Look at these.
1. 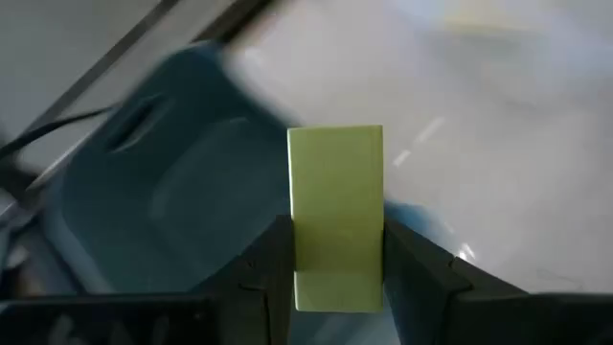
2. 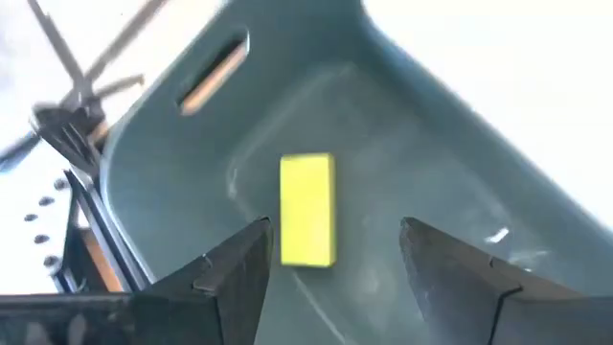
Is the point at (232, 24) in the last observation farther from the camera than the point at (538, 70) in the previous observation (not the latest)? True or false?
false
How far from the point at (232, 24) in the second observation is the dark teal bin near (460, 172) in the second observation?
5.6 in
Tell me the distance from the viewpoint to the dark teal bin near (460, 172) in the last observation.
6.8 in
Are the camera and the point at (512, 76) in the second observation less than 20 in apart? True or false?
true
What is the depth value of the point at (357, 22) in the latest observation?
6.0 in
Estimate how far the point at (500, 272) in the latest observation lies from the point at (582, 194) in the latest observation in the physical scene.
5.3 in
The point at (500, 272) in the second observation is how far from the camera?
2.6 in
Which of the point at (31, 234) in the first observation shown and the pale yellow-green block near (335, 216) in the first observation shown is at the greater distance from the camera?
the point at (31, 234) in the first observation shown
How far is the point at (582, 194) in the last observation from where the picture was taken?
6.2 in
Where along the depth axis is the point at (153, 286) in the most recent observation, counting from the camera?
2.4 in
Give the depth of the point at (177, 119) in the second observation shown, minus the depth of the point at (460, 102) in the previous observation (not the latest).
-2.9 in
